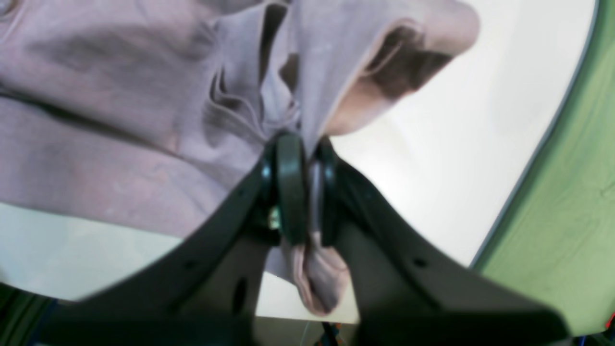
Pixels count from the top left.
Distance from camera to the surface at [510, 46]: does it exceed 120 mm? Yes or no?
yes
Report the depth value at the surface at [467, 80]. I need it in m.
~0.190 m
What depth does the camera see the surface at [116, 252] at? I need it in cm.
~15.9 cm
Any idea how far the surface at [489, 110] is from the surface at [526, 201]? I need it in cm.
~11.0 cm
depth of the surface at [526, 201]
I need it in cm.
~24.8 cm
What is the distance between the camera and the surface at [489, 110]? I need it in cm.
~20.4 cm
